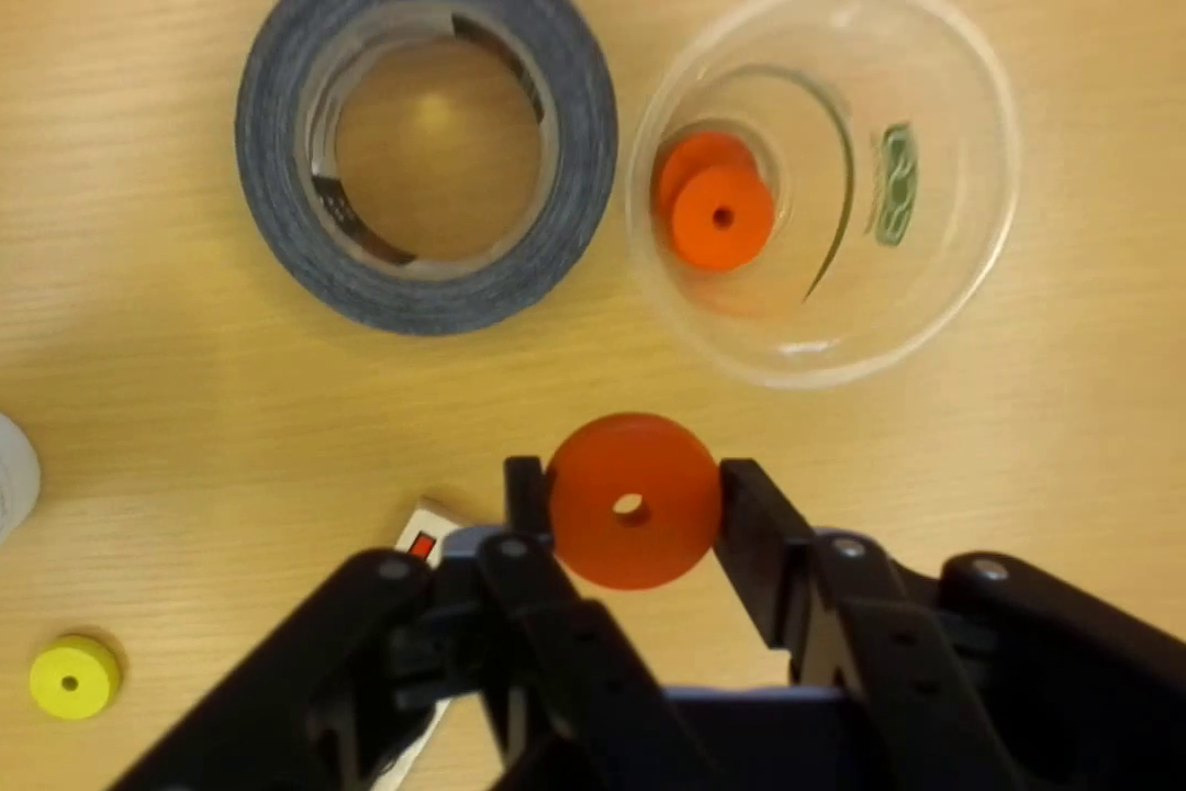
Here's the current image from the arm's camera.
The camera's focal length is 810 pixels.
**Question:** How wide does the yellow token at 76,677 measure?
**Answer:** The true width of the yellow token at 76,677 is 36mm.

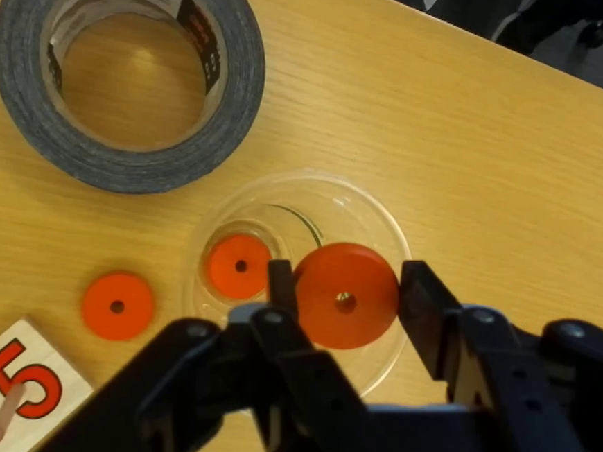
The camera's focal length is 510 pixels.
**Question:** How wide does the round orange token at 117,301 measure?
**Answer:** The true width of the round orange token at 117,301 is 37mm.

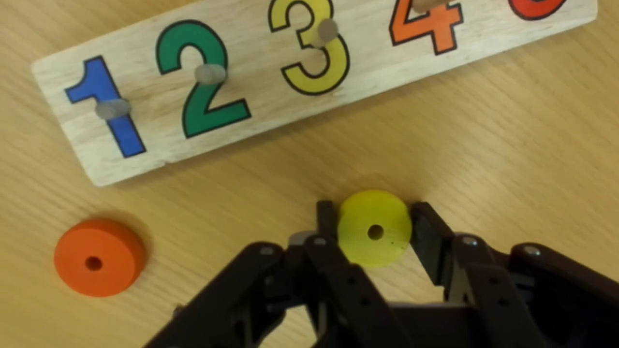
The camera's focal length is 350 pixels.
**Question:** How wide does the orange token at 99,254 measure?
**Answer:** The true width of the orange token at 99,254 is 36mm.

